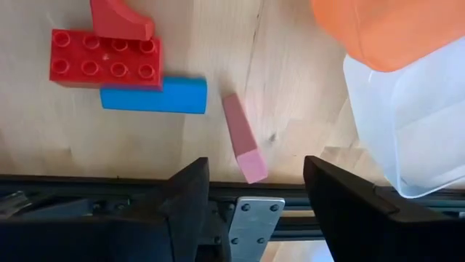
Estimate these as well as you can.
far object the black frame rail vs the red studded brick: the black frame rail
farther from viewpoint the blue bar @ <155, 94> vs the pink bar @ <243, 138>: the blue bar
